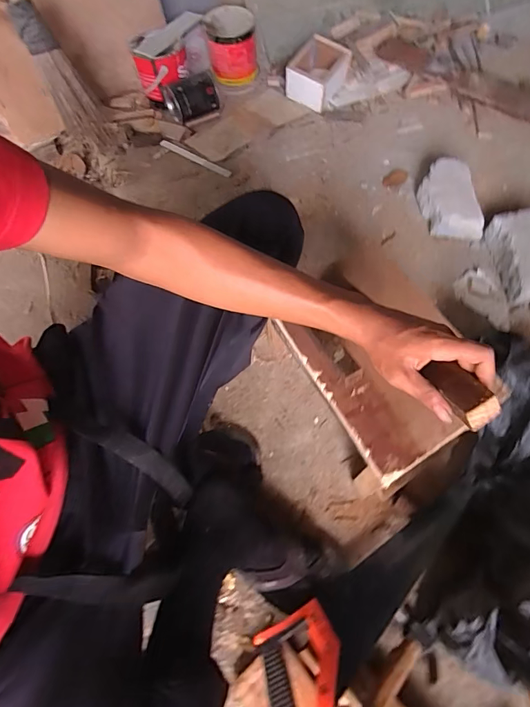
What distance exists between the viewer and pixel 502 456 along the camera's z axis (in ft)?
2.266

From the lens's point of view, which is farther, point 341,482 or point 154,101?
point 154,101

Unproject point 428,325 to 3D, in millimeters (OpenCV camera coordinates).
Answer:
(163, -30, 394)

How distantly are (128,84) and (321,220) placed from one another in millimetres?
789

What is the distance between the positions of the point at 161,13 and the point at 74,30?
273 millimetres

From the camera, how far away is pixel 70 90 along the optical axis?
39.17 inches

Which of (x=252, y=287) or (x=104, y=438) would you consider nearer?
(x=252, y=287)

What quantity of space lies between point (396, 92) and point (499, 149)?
35.8 centimetres

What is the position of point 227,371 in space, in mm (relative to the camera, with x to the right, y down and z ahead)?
(-51, 20, 596)

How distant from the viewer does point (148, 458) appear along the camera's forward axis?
0.476 m

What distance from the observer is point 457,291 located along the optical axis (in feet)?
2.852

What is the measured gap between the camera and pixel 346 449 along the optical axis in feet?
2.495

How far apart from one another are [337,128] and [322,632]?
3.698ft

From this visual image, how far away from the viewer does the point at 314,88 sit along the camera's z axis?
1.039 meters

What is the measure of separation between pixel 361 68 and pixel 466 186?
63.1 cm

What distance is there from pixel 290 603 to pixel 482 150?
1.152 meters

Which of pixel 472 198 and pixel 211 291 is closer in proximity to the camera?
pixel 211 291

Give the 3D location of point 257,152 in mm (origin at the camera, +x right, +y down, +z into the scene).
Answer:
(-19, -562, 1068)

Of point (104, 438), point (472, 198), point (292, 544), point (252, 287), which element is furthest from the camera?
point (472, 198)

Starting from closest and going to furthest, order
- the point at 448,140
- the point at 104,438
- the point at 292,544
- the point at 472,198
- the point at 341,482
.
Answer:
the point at 104,438 < the point at 292,544 < the point at 341,482 < the point at 472,198 < the point at 448,140

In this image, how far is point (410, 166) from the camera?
1012 millimetres

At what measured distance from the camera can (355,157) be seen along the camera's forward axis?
3.415 feet

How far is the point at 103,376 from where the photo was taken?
498mm
